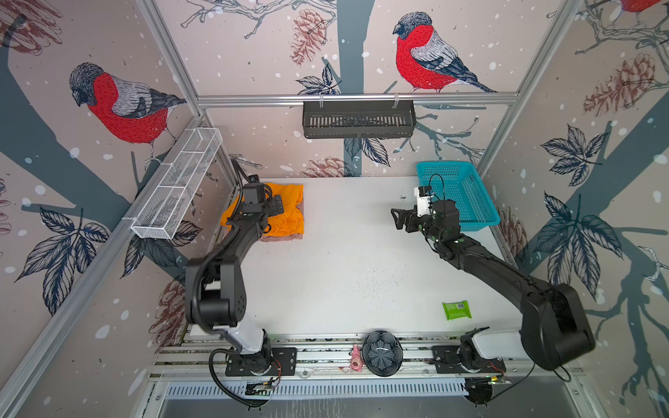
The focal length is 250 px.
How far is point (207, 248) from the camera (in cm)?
104.0
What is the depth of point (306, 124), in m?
0.94
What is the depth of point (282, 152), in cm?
113.8
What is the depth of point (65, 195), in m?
0.52
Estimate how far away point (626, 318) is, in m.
0.60
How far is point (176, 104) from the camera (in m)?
0.87
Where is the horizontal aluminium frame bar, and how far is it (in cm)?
(306, 98), 95.4 cm
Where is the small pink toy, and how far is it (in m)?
(356, 361), 0.714 m
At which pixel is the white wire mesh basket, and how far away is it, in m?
(163, 214), 0.714 m
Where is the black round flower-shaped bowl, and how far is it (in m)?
(383, 354), 0.748 m
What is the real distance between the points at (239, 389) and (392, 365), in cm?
43.3
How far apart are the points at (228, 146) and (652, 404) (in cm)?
147.5
